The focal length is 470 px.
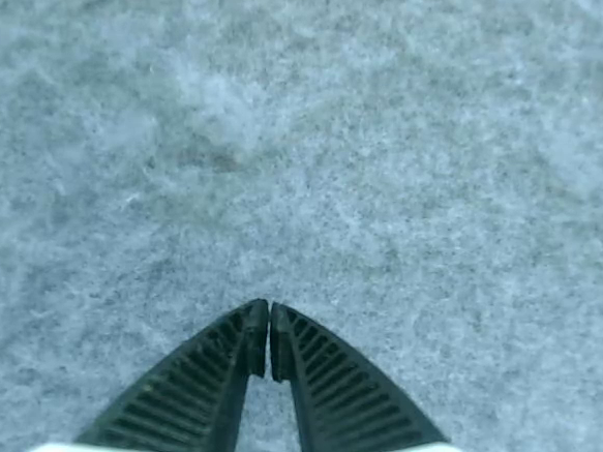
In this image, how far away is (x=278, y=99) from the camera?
14.5 cm

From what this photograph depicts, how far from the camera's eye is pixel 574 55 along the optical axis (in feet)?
0.48

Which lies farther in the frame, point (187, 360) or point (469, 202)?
point (469, 202)

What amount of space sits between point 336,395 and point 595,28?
14.0 centimetres

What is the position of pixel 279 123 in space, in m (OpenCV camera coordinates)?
(-0.007, -0.032, 0.144)

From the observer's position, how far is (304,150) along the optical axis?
143 millimetres

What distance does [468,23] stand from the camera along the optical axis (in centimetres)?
14.8

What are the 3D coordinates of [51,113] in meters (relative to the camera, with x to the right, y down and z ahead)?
(-0.078, -0.035, 0.147)

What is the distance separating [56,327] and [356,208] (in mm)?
95

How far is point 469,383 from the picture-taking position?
5.18 inches

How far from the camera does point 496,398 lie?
0.13m

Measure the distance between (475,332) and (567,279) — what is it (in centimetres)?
3.1

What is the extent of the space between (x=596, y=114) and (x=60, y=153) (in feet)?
0.54

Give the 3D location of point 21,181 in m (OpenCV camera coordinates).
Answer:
(-0.086, -0.014, 0.144)

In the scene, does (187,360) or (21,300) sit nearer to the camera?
(187,360)

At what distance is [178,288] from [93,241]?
3.0cm

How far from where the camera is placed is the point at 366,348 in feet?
0.44

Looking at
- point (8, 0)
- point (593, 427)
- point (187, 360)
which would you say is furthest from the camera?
point (8, 0)

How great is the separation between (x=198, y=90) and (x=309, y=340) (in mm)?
86

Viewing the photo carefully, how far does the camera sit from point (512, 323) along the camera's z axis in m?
0.13

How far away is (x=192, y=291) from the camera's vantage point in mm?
137

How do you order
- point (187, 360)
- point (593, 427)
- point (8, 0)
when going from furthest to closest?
point (8, 0) > point (593, 427) > point (187, 360)
